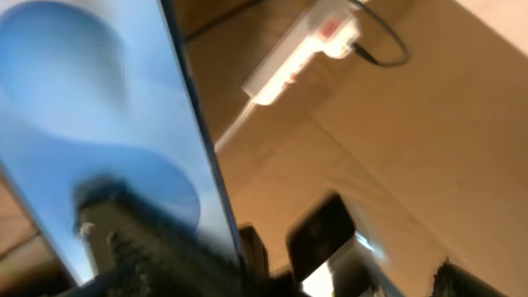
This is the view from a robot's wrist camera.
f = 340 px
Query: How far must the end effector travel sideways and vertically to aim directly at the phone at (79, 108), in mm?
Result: 73 mm left, 38 mm up
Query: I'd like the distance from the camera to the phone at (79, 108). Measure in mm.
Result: about 115 mm
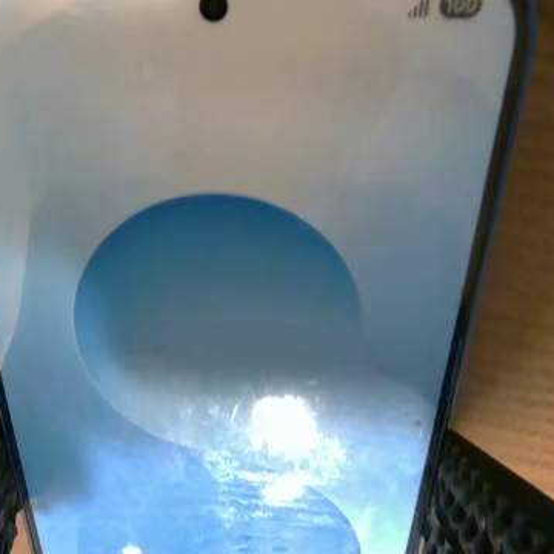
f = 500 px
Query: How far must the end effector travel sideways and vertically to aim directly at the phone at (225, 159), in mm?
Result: 1 mm right, 57 mm up
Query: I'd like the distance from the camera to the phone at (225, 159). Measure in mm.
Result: about 68 mm
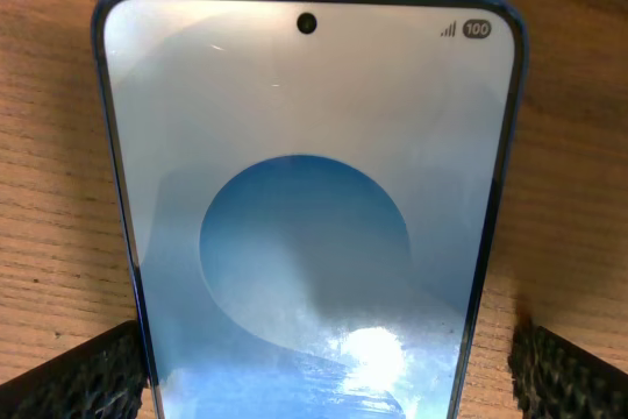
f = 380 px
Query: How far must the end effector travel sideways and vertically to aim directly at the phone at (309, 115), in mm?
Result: 3 mm left, 58 mm up
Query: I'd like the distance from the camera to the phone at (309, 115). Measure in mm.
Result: about 67 mm
